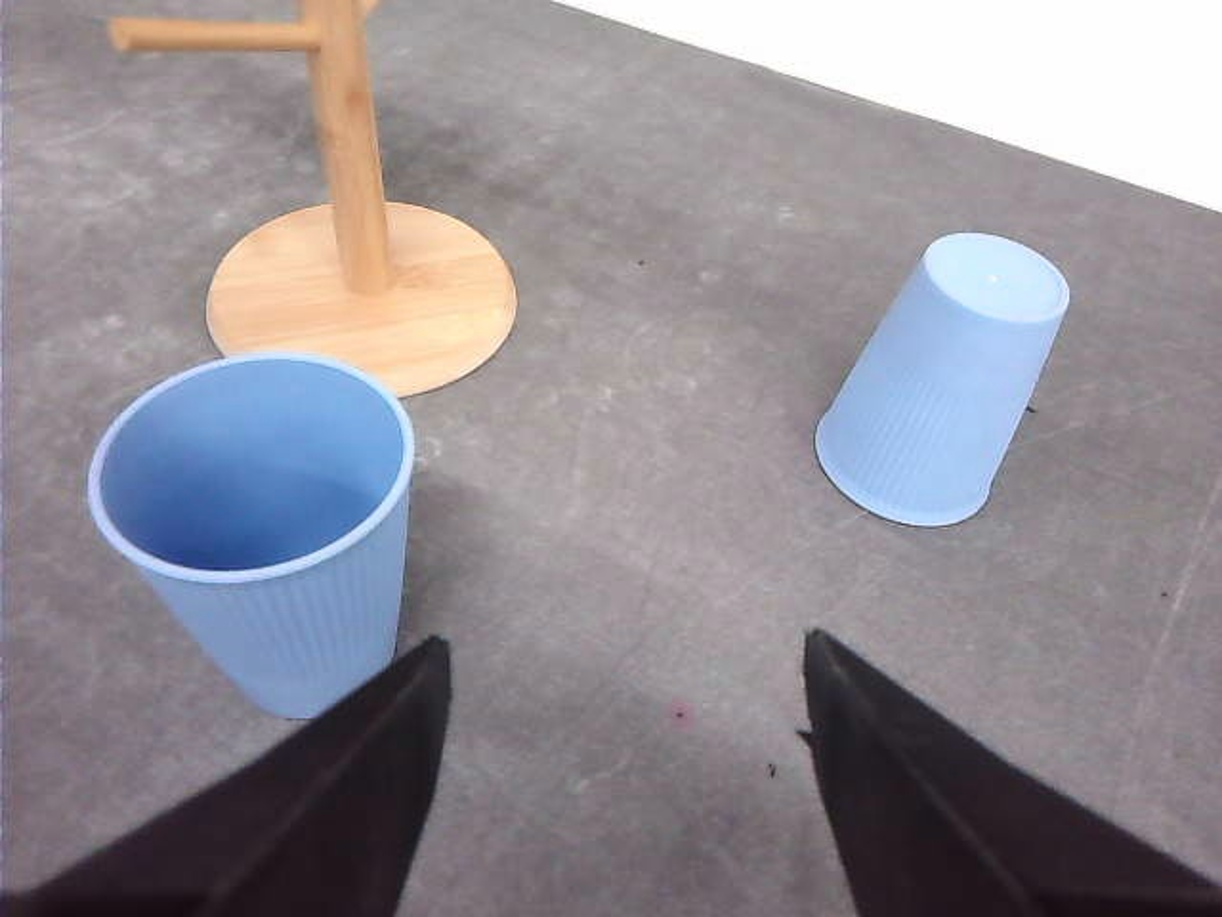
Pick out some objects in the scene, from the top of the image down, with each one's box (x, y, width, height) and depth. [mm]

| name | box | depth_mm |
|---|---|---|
| wooden mug rack | [111, 0, 405, 395] | 439 |
| blue plastic cup | [815, 233, 254, 292] | 356 |
| blue plastic cup | [88, 353, 326, 365] | 298 |

